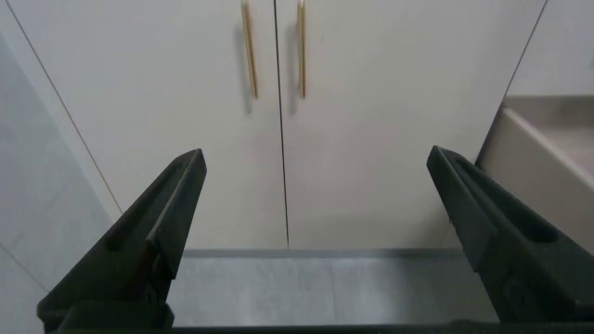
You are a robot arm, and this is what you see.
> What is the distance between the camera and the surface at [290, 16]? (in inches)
around 18.4 in
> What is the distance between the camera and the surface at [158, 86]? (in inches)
around 21.0 in
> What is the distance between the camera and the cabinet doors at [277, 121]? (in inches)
around 23.0 in
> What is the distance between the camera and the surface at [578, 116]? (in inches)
around 23.4 in
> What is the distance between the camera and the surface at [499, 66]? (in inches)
around 20.4 in
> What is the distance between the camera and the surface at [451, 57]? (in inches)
around 20.0 in
